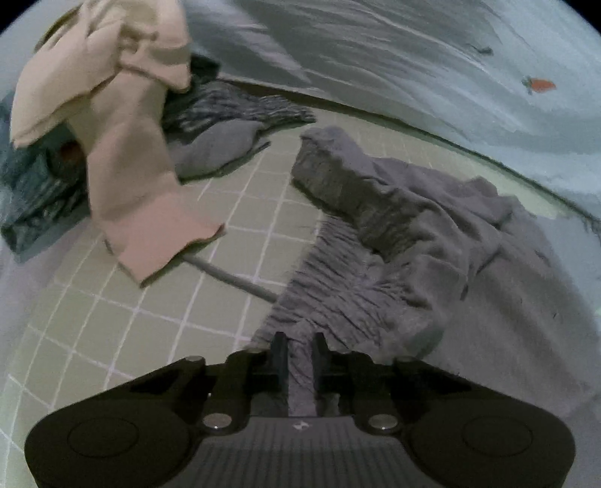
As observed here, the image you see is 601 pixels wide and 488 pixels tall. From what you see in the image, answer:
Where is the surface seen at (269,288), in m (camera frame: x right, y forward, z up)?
(-0.023, 0.194, -0.012)

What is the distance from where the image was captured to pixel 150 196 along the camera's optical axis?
0.210 metres

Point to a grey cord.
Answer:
(233, 280)

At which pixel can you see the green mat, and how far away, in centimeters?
(150, 300), 17.3 centimeters

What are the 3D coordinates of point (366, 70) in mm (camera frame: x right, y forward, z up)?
(102, 354, 321)

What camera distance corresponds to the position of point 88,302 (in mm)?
162

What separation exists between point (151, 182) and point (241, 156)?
108 mm

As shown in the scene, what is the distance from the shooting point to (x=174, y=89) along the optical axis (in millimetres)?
205

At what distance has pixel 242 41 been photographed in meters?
0.341

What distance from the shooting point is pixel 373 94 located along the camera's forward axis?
38.7 cm

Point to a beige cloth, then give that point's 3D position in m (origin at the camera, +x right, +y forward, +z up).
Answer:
(124,149), at (-0.146, 0.180, 0.099)

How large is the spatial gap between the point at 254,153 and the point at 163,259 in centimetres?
17.8

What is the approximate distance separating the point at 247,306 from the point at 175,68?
0.793 feet

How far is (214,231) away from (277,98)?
32.2 cm

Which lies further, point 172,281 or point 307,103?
point 307,103

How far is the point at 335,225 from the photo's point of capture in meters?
0.239

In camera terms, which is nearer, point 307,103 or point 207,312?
point 207,312

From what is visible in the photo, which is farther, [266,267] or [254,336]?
[266,267]

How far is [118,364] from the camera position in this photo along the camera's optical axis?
14.2 cm

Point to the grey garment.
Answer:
(432, 240)

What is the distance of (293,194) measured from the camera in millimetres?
263
